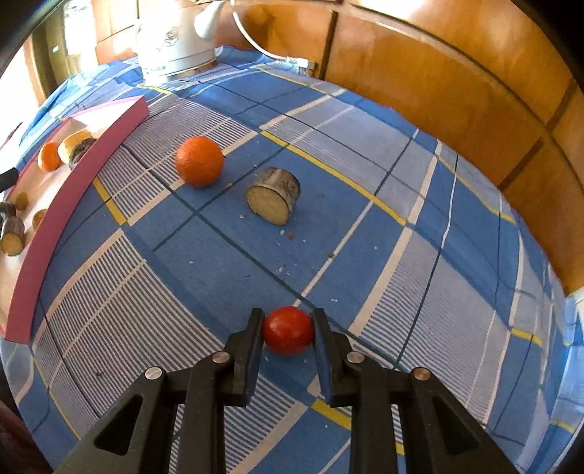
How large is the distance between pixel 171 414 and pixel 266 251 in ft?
0.369

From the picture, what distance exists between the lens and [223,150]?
0.187m

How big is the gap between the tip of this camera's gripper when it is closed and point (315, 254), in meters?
0.047

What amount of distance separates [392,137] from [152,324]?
314mm

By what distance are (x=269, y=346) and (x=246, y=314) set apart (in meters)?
0.028

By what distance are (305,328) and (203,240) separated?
0.090 m

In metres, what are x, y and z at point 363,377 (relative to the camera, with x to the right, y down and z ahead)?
(0.027, 0.043, 0.067)

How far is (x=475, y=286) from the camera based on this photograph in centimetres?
15.6

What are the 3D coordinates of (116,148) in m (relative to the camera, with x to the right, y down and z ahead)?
(-0.189, -0.117, 0.174)

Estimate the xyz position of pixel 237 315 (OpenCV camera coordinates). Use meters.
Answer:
(-0.030, 0.036, 0.127)

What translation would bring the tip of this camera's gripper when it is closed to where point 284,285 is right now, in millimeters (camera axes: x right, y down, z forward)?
(-2, -17, 11)

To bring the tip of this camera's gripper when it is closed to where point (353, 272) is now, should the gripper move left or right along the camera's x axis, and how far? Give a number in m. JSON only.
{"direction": "right", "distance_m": 0.045}

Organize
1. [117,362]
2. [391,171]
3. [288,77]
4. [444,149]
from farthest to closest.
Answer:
[288,77], [444,149], [391,171], [117,362]

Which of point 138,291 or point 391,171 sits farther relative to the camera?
point 391,171

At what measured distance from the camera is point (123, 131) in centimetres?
17.4

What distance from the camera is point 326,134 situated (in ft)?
0.711

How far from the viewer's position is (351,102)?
26.5 centimetres

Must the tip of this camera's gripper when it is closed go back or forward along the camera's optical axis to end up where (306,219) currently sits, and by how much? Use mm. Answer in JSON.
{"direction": "forward", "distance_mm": 35}

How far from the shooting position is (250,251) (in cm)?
14.7

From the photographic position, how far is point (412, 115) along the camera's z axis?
28.1 cm

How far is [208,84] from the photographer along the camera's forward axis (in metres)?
0.248

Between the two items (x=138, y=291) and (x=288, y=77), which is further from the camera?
(x=288, y=77)

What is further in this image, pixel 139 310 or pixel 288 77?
pixel 288 77

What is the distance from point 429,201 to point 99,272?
301 millimetres

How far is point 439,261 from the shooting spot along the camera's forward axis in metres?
0.162

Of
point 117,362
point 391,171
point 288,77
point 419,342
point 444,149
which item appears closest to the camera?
point 117,362

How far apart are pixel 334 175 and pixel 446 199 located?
138mm
